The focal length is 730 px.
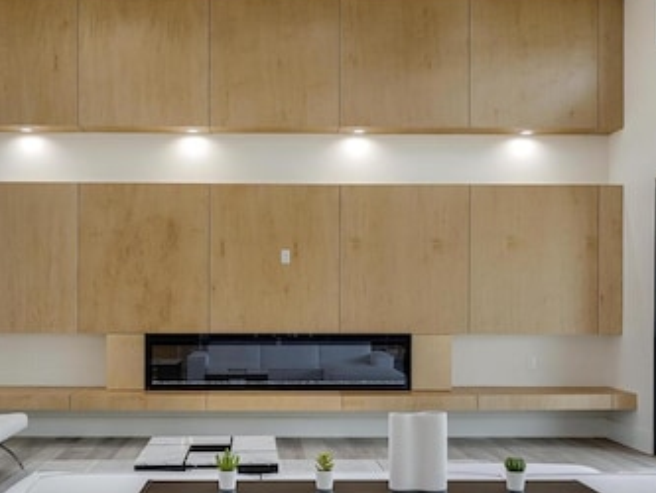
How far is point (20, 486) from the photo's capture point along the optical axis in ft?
7.94

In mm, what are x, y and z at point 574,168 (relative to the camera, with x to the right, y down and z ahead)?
(2185, -681, 6739)

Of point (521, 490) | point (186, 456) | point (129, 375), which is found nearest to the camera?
point (521, 490)

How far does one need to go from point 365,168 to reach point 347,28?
1187mm

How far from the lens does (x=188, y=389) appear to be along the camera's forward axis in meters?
6.04

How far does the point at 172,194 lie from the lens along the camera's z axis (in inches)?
241

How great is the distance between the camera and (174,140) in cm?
640

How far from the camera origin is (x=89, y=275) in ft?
19.8

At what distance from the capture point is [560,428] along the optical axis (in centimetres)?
658

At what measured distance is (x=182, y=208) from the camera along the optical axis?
6120 mm

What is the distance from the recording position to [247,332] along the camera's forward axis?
20.1 feet

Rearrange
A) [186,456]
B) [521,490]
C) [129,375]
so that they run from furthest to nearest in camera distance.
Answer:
[129,375] → [186,456] → [521,490]

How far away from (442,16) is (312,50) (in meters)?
1.15

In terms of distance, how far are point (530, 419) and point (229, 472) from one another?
203 inches

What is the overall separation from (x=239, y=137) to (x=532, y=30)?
8.80 feet

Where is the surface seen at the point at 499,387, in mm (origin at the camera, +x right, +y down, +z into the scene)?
(1501, 1248, 6449)

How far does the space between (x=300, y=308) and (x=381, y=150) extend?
1.60m

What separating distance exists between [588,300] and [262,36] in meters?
3.59

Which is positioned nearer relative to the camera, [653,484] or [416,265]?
[653,484]

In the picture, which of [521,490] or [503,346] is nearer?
[521,490]

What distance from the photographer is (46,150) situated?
20.6 feet

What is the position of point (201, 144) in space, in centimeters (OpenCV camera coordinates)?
(-112, -89, 642)
